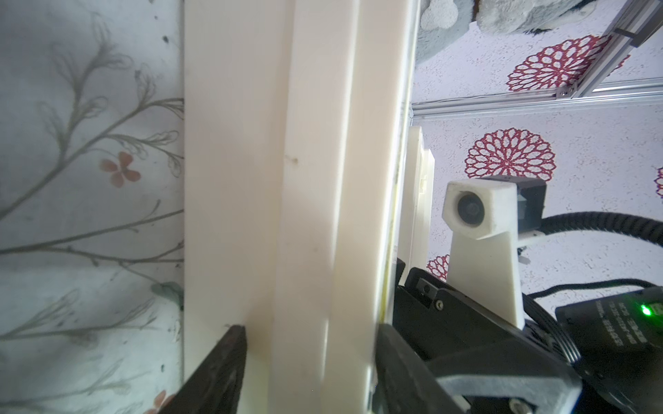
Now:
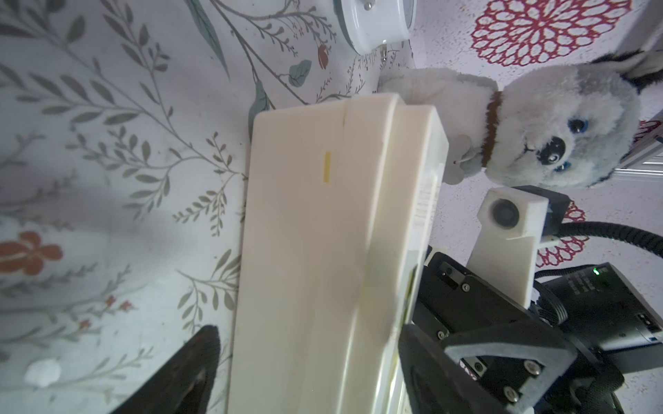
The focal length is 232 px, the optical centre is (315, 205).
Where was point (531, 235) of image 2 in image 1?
moved
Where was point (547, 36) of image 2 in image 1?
out of view
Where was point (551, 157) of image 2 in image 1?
out of view
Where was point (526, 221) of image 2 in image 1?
moved
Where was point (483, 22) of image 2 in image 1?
out of view
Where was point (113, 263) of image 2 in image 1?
out of view
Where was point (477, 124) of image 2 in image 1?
out of view
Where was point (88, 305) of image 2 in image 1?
out of view
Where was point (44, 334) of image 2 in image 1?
out of view
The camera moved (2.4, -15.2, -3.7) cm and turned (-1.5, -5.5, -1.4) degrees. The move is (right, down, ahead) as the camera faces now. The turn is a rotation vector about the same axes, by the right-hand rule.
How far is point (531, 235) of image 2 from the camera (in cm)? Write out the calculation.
In image 1: it moved, so can't triangulate
Depth ≈ 16.5 cm
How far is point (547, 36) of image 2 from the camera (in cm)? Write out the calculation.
In image 1: out of view, so can't triangulate
Depth ≈ 36.7 cm
